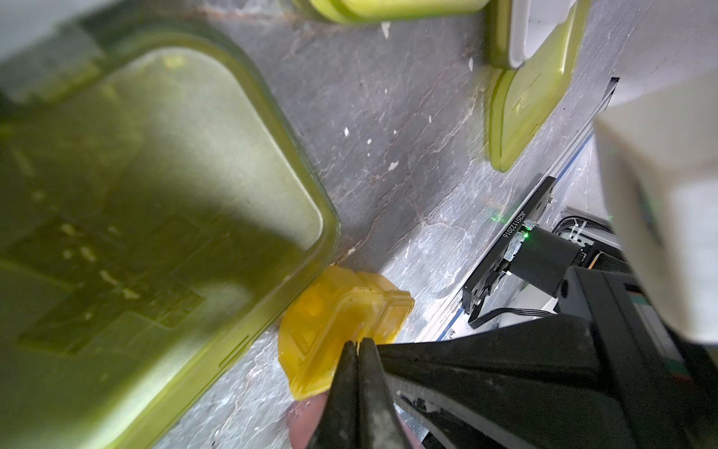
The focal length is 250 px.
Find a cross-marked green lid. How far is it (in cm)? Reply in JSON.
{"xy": [170, 223], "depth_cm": 5.8}
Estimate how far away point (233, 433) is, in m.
0.110
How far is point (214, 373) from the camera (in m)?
0.083
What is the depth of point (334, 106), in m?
0.077
